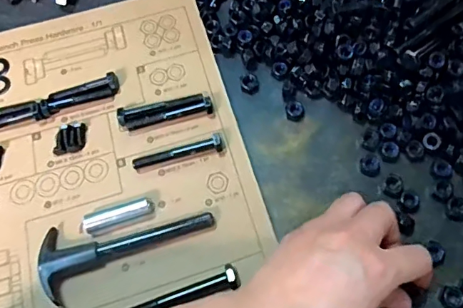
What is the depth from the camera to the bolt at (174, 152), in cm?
40.1
